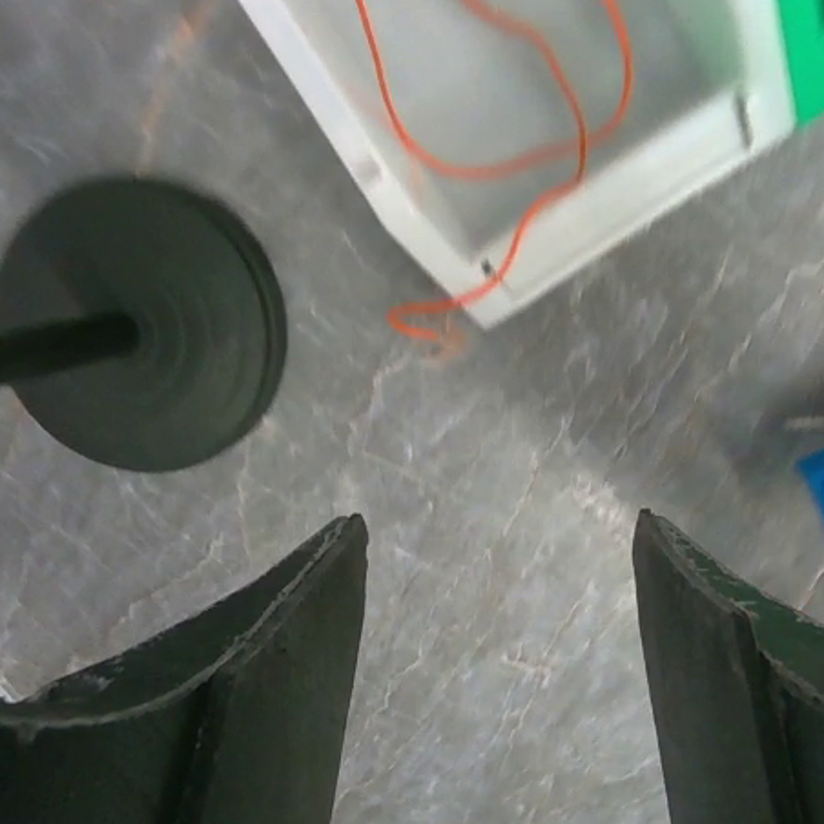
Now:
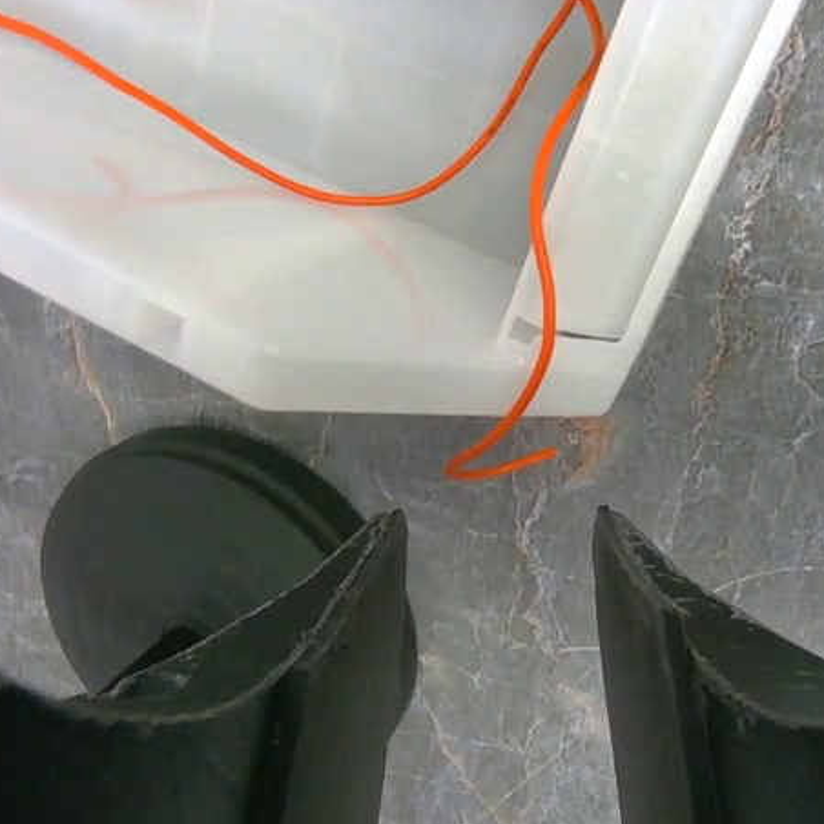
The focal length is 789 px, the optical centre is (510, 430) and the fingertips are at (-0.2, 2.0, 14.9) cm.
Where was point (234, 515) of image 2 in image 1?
[219, 268]
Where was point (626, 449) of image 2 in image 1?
[465, 359]
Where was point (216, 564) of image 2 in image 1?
[190, 290]
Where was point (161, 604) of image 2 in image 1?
[126, 294]
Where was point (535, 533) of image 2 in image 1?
[387, 377]
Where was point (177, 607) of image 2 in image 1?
[137, 303]
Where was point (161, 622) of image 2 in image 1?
[114, 305]
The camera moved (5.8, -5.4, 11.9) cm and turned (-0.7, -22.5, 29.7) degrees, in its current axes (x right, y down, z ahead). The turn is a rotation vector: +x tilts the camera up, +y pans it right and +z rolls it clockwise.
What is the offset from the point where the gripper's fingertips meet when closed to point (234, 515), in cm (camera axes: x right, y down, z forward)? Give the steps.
Same point in image 1: (219, 268)
Lens distortion: small
Without the rotation = (219, 268) rotated by (0.7, 22.5, -29.7) degrees = (488, 349)
Shift in x = 488 − 234 = 254 px
Pixels from centre = 488 − 510 = -22 px
Depth = (focal length × move right − pixels from centre × move ahead) ÷ shift = (789 × 5.8 − (-22) × 11.9) ÷ 254 = (4576.2 − (-261.8)) ÷ 254 = 4838 ÷ 254 = 19.0 cm
Right of the camera = (x − centre x) × depth ÷ focal length = (234 − 510) × 19.0 ÷ 789 = -6.6 cm
Down from the camera = (y − centre y) × depth ÷ focal length = (515 − 430) × 19.0 ÷ 789 = 2.0 cm
Offset = (right, down, depth) − fingertips = (-6.6, 2.0, 19.0) − (-0.2, 2.0, 14.9) = (-6.4, 0.0, 4.1) cm
Between the fingers? no
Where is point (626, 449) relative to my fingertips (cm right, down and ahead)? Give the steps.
Same point in image 1: (465, 359)
Lens distortion: small
Without the rotation = (465, 359) rotated by (0.7, 22.5, -29.7) degrees = (736, 297)
Shift in y = 297 − 449 = -152 px
Pixels from centre = 297 − 430 = -133 px
Depth = (focal length × move down − pixels from centre × move ahead) ÷ shift = (789 × (-5.4) − (-133) × 11.9) ÷ (-152) = (-4260.6 − (-1582.7)) ÷ (-152) = -2677.9 ÷ (-152) = 17.6 cm
Right of the camera = (x − centre x) × depth ÷ focal length = (626 − 510) × 17.6 ÷ 789 = 2.6 cm
Down from the camera = (y − centre y) × depth ÷ focal length = (449 − 430) × 17.6 ÷ 789 = 0.4 cm
Offset = (right, down, depth) − fingertips = (2.6, 0.4, 17.6) − (-0.2, 2.0, 14.9) = (2.8, -1.6, 2.7) cm
Between the fingers? no
